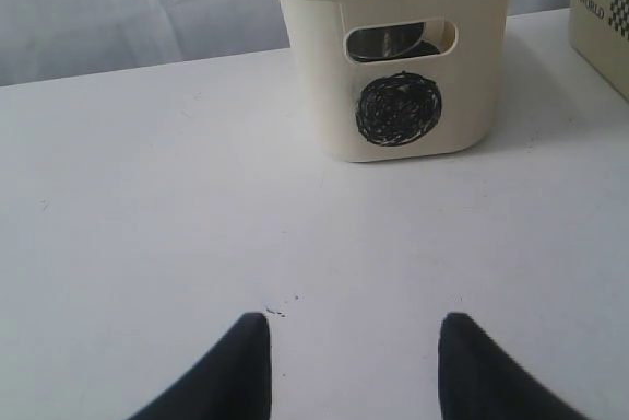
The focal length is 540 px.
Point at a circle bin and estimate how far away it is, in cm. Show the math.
Pixel: (392, 68)
Endpoints: (298, 66), (499, 66)
Size in the image = 499 - 298 = 201 px
Actual size ≈ 15.3 cm
Distance from the camera = focal length × actual size / size in the image = 540 × 15.3 / 201 = 41.1 cm
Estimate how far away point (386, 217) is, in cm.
39.4
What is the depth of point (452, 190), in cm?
41.1
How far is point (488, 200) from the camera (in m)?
0.396
